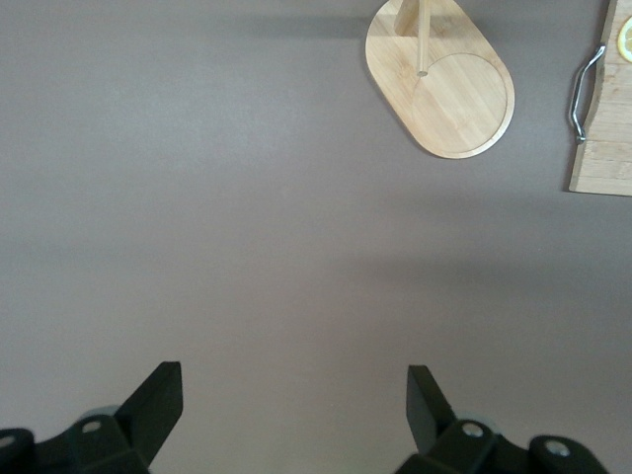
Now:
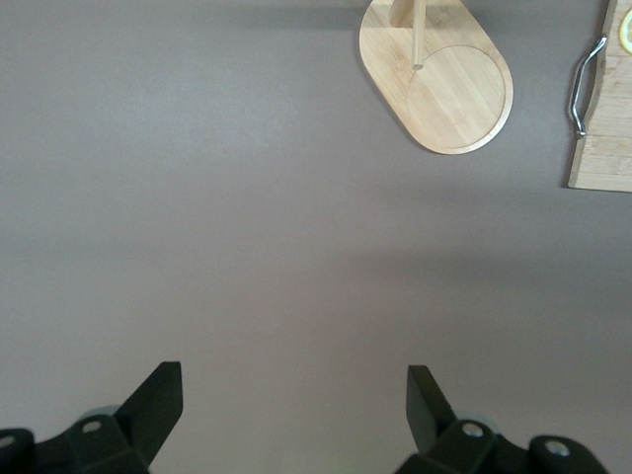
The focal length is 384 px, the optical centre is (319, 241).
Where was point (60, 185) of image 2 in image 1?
[74, 187]
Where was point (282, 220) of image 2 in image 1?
[290, 222]
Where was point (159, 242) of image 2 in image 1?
[169, 243]
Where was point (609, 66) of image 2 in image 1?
[608, 74]
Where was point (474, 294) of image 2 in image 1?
[477, 296]
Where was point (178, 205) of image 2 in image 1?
[188, 207]
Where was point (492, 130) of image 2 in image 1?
[494, 135]
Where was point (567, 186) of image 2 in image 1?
[568, 190]
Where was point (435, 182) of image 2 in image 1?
[439, 185]
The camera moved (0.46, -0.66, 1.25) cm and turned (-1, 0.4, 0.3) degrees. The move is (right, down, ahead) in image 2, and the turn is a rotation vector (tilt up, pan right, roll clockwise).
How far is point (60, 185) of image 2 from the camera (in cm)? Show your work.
Match in image 1: (74, 187)
Lens distortion: small
With the camera's turn undone = (74, 187) rotated by (1, -0.4, -0.3) degrees = (69, 181)
Shift in x = 69 - 60 = 9 px, too small to triangulate
Depth ≈ 52.3 cm
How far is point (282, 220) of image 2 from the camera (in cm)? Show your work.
Match in image 1: (290, 222)
Lens distortion: small
With the camera's turn undone = (290, 222) rotated by (1, -0.4, -0.3) degrees = (287, 215)
Shift in x = 287 - 282 = 5 px, too small to triangulate
Depth ≈ 52.2 cm
